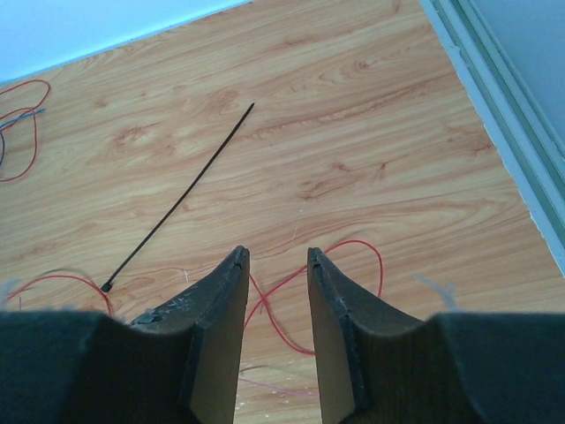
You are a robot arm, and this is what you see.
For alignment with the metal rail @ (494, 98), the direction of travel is right.
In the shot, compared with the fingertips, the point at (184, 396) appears lower.
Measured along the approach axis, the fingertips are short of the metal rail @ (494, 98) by 23.0 centimeters.
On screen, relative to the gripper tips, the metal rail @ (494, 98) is higher.
